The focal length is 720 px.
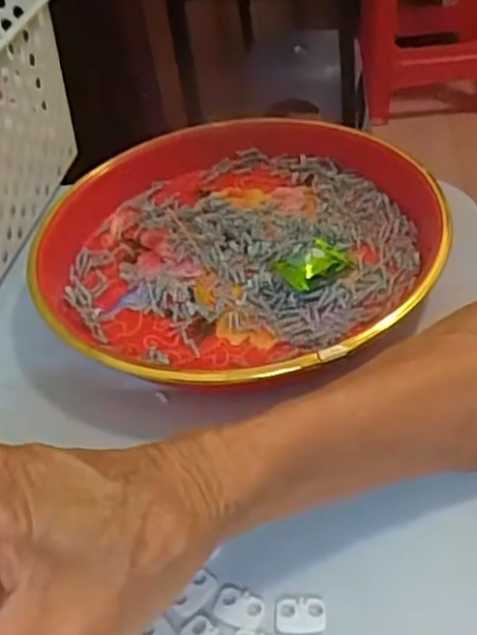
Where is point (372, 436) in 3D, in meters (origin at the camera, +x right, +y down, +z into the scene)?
(0.048, 0.042, 0.253)

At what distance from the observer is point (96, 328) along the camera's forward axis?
37.9 centimetres

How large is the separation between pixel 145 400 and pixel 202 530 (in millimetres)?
134

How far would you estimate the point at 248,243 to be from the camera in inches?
16.18

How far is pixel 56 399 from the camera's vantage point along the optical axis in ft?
1.160

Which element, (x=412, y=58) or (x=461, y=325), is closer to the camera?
(x=461, y=325)

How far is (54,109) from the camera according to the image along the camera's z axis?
18.21 inches

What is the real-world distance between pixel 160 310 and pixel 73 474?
0.604 ft

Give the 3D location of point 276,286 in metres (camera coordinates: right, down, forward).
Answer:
(0.020, -0.016, 0.375)

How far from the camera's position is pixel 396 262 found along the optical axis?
386 millimetres

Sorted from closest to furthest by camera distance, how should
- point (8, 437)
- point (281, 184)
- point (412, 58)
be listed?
point (8, 437), point (281, 184), point (412, 58)

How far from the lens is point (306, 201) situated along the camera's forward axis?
43.9 centimetres

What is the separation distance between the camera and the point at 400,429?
257 mm

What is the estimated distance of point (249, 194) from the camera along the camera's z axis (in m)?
0.459

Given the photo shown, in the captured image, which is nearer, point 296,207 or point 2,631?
point 2,631

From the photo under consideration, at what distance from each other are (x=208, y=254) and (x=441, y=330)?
16.8cm

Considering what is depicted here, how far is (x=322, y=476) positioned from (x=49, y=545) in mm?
98

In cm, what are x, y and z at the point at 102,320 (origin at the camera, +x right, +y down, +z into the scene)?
(-7.2, 0.2, 38.4)

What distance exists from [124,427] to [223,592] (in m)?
0.098

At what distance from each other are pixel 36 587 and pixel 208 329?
0.620 ft

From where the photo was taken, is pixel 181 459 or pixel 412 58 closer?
pixel 181 459

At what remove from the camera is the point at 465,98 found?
2.422 m

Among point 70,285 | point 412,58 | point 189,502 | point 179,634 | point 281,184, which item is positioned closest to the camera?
point 189,502
